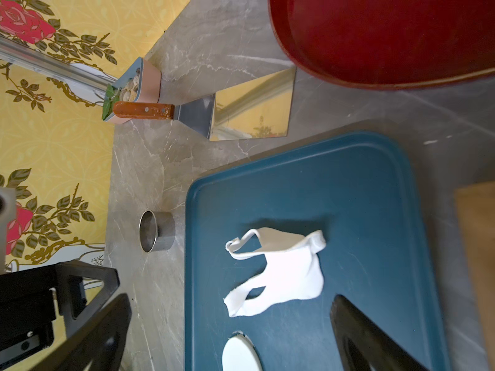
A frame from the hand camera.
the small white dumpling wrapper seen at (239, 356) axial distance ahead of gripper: 7 centimeters.
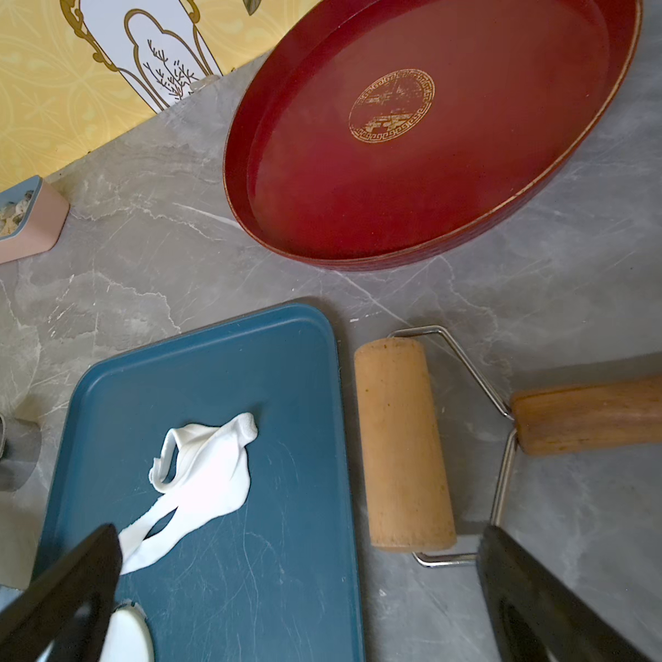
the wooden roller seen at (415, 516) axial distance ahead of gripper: 5 centimeters.
